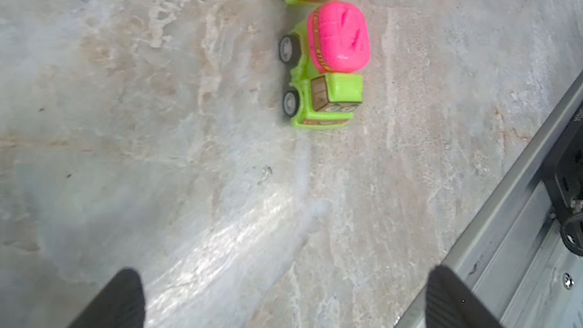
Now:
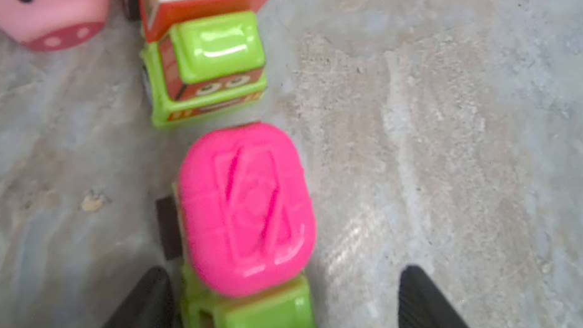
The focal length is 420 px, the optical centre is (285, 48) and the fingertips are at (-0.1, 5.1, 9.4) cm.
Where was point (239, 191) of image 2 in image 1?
[346, 24]
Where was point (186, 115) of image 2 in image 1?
out of view
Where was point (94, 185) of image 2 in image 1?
[253, 21]
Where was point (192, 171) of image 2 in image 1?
[325, 13]
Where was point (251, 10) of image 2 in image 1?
out of view
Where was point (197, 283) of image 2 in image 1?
[313, 65]
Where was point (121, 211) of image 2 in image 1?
[263, 37]
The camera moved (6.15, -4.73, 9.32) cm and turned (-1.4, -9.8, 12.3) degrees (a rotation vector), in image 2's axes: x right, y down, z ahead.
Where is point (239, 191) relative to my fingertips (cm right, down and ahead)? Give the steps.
In image 1: (346, 24)
Lens distortion: small
With the camera's turn undone = (346, 24) rotated by (1.4, 9.8, -12.3) degrees = (414, -8)
Parallax in y = -8 − 191 = -199 px
Pixels from centre = -8 − 48 = -56 px
Depth = (focal length × move down − pixels from centre × move ahead) / parallax = (420 × (-4.73) − (-56) × 9.32) / (-199) = (-1986.6 − (-521.92)) / (-199) = -1464.68 / (-199) = 7.4 cm
Right of the camera ≈ -0.8 cm
Down from the camera ≈ 2.3 cm
Offset = (right, down, depth) − fingertips = (-0.8, 2.3, 7.4) − (-0.1, 5.1, 9.4) = (-0.7, -2.8, -2.0) cm
Between the fingers? no
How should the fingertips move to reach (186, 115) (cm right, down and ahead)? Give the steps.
In image 1: out of view, so can't triangulate
Estimated depth ≈ 10.3 cm
Right of the camera = (x − centre x) × depth / focal length = (186 − 285) × 10.3 / 420 = -2.4 cm
Down from the camera = (y − centre y) × depth / focal length = (115 − 48) × 10.3 / 420 = 1.6 cm
Offset = (right, down, depth) − fingertips = (-2.4, 1.6, 10.3) − (-0.1, 5.1, 9.4) = (-2.3, -3.5, 0.9) cm
Between the fingers? no
